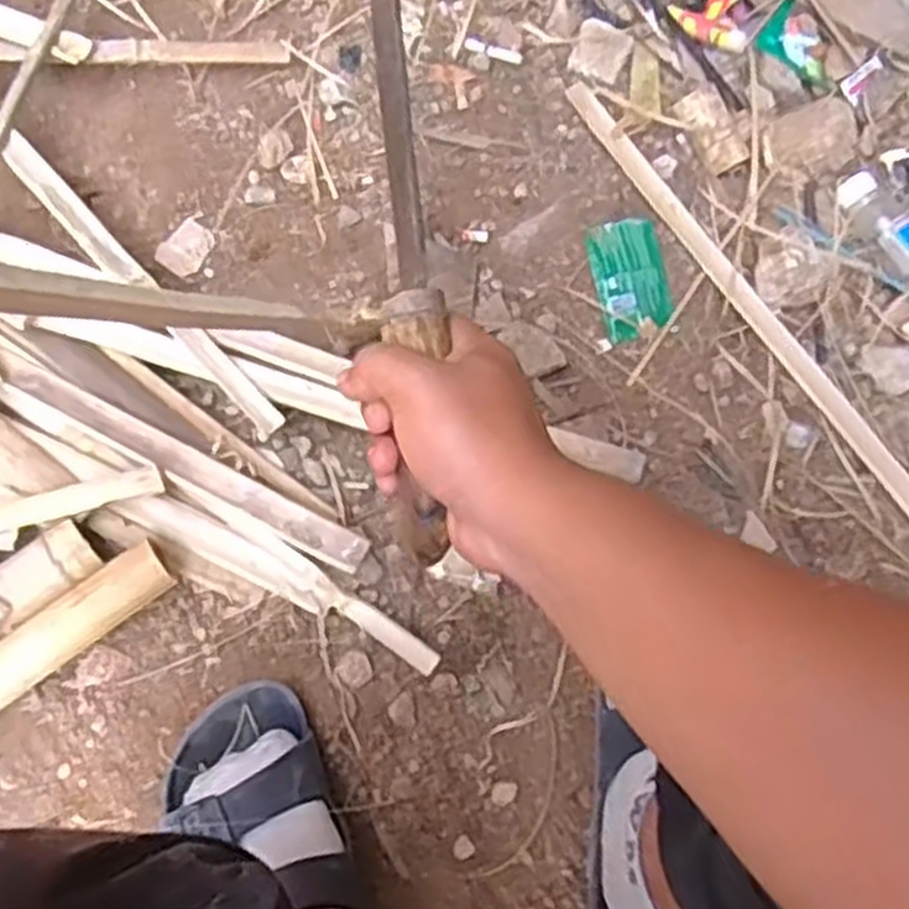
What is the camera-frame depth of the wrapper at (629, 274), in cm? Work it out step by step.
Opposite edges: (606, 222), (637, 339)
Physical span across the view ≈ 9.6 cm
Span in the image = √((637 − 606)² + (339 − 222)²) = 121 px
Focal length ≈ 970 px
Depth = focal length × physical span ÷ span in the image = 970 × 9.6 ÷ 121 = 77.0 cm
